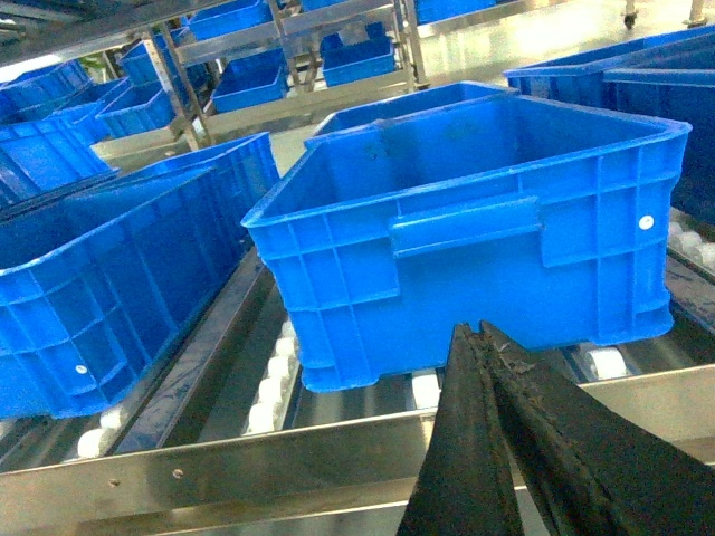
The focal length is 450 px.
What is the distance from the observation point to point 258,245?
33.0cm

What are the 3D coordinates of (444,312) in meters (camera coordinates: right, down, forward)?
(0.062, 0.028, 0.359)

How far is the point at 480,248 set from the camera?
331 mm

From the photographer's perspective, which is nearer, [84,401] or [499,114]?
[84,401]

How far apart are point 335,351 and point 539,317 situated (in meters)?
0.17

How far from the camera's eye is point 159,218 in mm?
536

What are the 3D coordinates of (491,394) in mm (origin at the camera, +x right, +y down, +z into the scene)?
(21, 20, 77)

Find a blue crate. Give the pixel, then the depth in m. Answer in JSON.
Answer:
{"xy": [469, 223], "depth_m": 0.298}

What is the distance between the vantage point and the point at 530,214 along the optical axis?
11.58 inches

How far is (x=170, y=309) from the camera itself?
1.743 feet

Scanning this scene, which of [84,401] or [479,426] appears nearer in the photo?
[479,426]

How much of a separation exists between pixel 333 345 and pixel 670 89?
0.49 metres

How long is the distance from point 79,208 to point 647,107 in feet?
2.85

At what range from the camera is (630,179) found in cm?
30.4

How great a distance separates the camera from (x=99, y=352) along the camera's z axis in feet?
1.39

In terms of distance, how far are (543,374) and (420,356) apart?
0.31 metres

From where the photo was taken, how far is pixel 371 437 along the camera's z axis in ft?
1.09

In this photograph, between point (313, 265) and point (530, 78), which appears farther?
point (530, 78)
